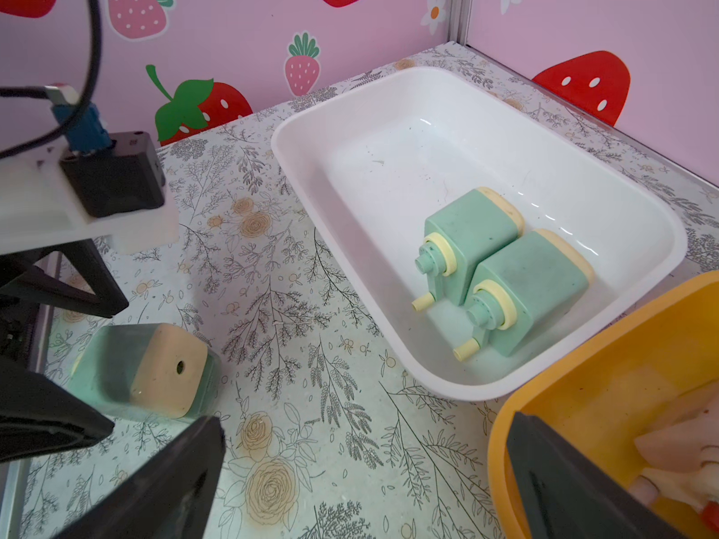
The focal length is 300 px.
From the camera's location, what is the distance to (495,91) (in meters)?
0.479

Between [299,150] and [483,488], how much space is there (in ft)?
1.213

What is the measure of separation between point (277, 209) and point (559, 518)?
0.371 metres

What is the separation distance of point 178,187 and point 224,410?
1.029ft

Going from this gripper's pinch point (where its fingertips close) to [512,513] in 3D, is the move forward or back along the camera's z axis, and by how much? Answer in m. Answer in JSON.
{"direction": "forward", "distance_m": 0.052}

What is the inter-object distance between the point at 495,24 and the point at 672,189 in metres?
0.403

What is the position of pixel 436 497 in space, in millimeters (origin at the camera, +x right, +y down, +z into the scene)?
(54, 148, 213)

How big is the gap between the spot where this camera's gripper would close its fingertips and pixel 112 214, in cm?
14.8

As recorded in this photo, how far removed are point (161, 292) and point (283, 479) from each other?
8.98 inches

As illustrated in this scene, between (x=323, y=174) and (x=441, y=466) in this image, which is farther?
(x=323, y=174)

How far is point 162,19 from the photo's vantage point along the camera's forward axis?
0.423 meters

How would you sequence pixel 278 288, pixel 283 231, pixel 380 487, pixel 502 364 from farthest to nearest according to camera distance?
pixel 283 231 > pixel 278 288 > pixel 502 364 > pixel 380 487

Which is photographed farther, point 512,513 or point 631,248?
point 631,248

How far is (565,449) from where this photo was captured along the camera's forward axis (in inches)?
3.00

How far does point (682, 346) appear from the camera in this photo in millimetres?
240

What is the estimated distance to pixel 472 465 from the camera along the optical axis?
0.220m

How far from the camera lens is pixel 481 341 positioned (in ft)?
0.791

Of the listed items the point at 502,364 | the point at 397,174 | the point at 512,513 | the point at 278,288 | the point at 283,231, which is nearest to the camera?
the point at 512,513

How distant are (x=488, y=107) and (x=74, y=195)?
0.385m

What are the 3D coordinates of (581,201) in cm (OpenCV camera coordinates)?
(21.8, -6.3, 29.1)

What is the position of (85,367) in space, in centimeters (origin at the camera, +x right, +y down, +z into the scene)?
(-18.7, 6.2, 21.0)

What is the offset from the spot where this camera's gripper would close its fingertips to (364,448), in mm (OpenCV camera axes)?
(2, 79, 138)

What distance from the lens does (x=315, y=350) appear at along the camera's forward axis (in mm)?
281

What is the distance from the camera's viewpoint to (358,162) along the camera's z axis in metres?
0.415

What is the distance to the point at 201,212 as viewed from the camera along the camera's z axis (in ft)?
1.310

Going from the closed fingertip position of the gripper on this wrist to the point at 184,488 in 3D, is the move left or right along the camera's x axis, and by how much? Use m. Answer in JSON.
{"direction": "left", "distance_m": 0.045}
